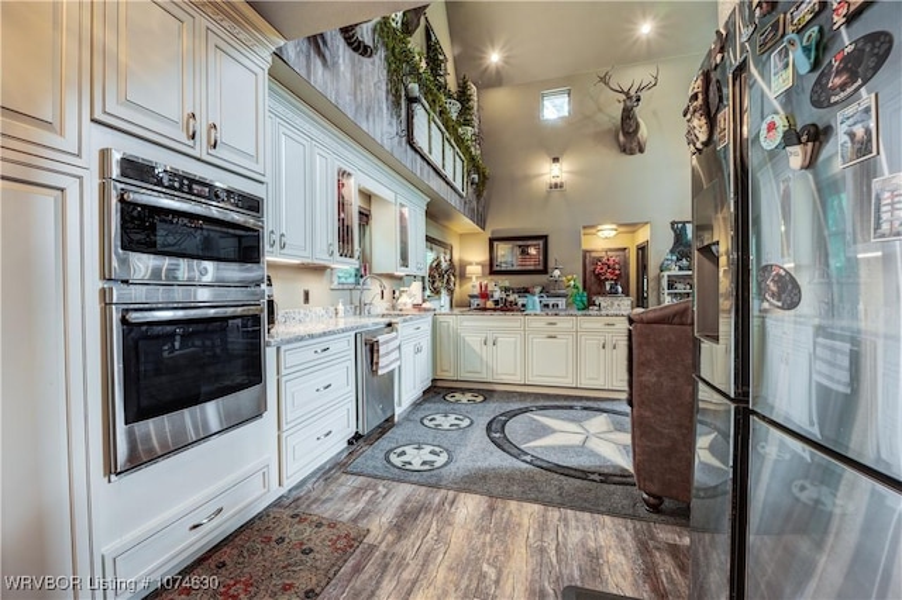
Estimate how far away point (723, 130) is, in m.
1.06
